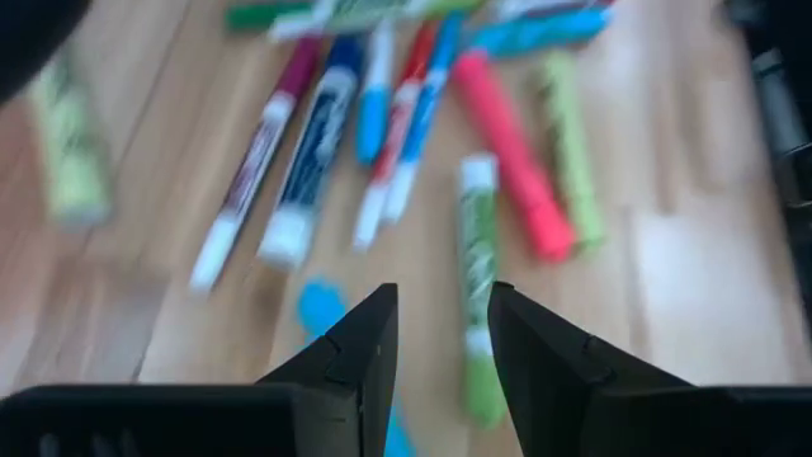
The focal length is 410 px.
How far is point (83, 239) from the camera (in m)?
0.15
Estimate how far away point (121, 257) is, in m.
0.16
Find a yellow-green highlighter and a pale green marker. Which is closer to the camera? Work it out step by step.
Yellow-green highlighter: at (553, 75), depth ≈ 24.0 cm
Pale green marker: at (486, 401), depth ≈ 16.7 cm
Compare the depths: 16.7 < 24.0
Closer: pale green marker
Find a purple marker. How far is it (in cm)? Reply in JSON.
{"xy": [300, 70], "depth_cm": 19.7}
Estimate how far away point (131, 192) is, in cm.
16.4
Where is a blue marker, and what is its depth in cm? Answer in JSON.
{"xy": [444, 55], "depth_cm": 22.4}
